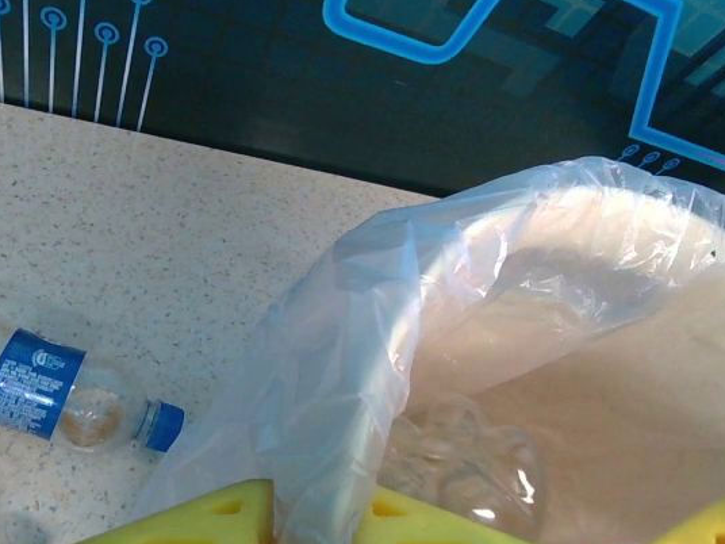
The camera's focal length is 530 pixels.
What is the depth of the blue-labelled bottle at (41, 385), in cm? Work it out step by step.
Physical size: about 5.1 cm
Edge pixels: (25, 430), (57, 346)
Size in the image = sqrt((57 - 25)^2 + (430 - 346)^2) = 90 px
Distance from the camera = focal length * physical size / size in the image = 530 * 5.1 / 90 = 30.0 cm
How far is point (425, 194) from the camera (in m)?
0.606
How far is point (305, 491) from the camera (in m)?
0.078
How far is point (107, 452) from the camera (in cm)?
34.4
